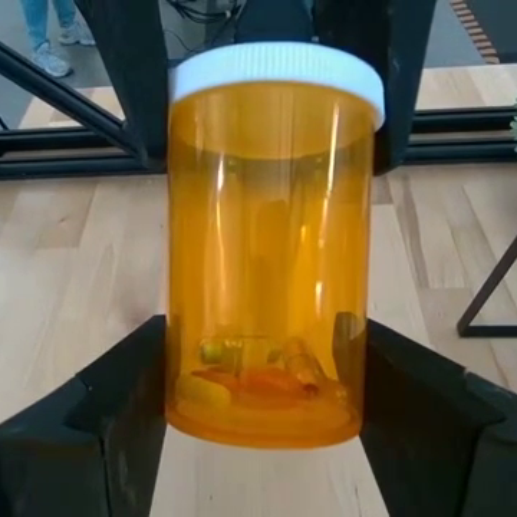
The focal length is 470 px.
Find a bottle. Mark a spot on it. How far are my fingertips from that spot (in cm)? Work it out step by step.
Where the fingertips would meet: pixel (266, 334), depth ≈ 10.9 cm
Bottle: pixel (276, 102), depth ≈ 7.8 cm
Ahead = object depth − fingertip depth = 7.8 − 10.9 = -3.1 cm
Right of the fingertips ≈ -0.1 cm
Down from the fingertips ≈ -4.4 cm
Total distance = √(ahead² + right² + down²) = √((-3.1)² + (-0.1)² + (-4.4)²) = 5.4 cm
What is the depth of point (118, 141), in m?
0.51
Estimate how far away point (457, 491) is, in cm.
6.7
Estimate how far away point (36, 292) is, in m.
0.46
